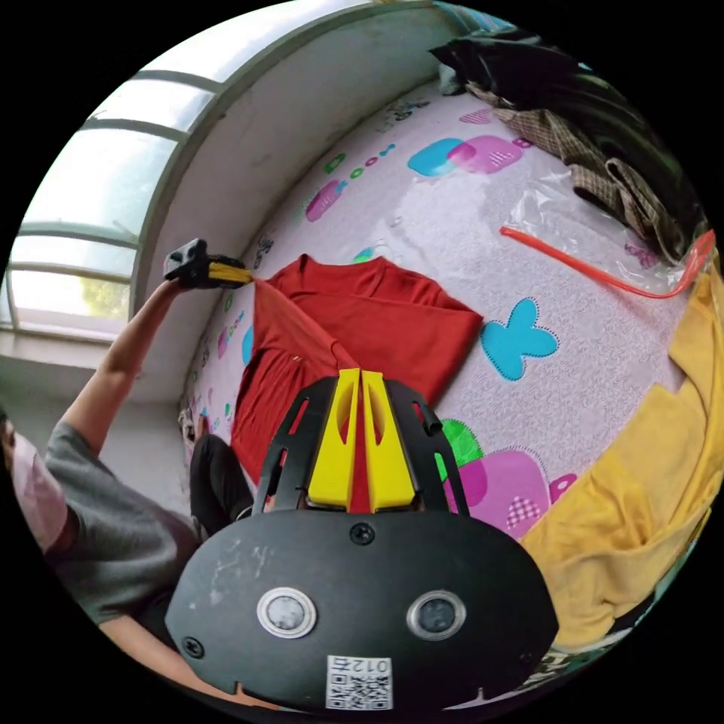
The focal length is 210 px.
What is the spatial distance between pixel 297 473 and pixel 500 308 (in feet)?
0.872

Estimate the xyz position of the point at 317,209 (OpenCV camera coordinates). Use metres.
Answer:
(-0.125, -0.430, 0.471)

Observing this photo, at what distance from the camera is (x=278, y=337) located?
464mm

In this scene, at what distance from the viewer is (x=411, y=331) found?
0.905 feet

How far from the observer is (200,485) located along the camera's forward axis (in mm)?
481

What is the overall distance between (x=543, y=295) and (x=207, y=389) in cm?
122.3

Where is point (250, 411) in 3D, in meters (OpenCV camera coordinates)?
(-0.318, 0.121, 0.544)

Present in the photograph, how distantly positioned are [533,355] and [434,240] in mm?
212

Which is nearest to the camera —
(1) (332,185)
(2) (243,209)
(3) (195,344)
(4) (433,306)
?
(4) (433,306)

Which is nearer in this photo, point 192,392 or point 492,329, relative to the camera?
point 492,329

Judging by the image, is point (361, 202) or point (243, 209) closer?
point (361, 202)

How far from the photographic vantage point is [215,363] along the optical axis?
820 millimetres

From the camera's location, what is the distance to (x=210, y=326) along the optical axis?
954 millimetres

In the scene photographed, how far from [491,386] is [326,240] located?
437 millimetres

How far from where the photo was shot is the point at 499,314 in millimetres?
219

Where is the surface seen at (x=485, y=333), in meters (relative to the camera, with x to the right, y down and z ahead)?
(0.146, -0.042, 0.227)

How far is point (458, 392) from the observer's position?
0.788 feet

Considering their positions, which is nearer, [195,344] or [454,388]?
[454,388]

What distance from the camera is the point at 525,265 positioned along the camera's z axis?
0.653 ft

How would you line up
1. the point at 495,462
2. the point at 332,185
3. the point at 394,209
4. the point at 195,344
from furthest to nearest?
the point at 195,344 > the point at 332,185 > the point at 394,209 > the point at 495,462

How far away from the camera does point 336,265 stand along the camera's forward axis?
0.389 metres

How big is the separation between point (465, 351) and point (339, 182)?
54.5 centimetres

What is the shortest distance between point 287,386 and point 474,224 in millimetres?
452
